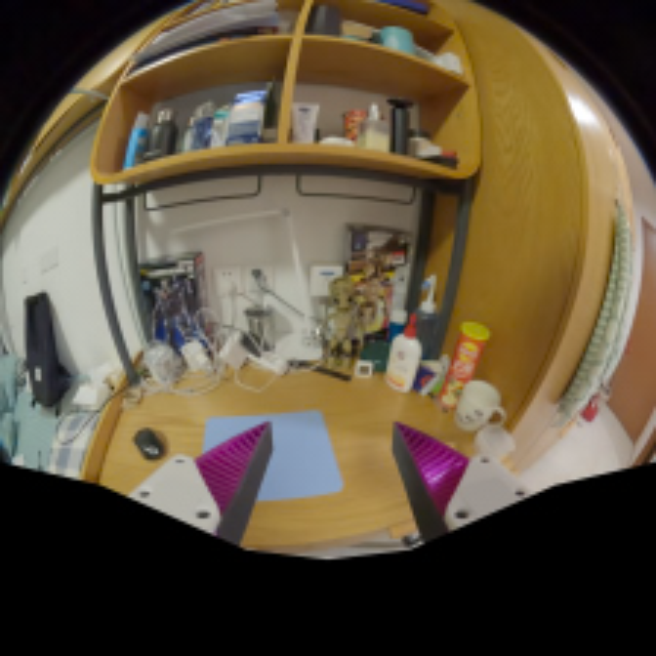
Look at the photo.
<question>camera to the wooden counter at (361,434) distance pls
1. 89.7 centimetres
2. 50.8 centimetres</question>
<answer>2.</answer>
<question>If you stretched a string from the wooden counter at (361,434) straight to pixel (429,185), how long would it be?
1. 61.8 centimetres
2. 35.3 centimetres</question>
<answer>1.</answer>
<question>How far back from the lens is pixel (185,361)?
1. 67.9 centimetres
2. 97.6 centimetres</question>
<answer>1.</answer>
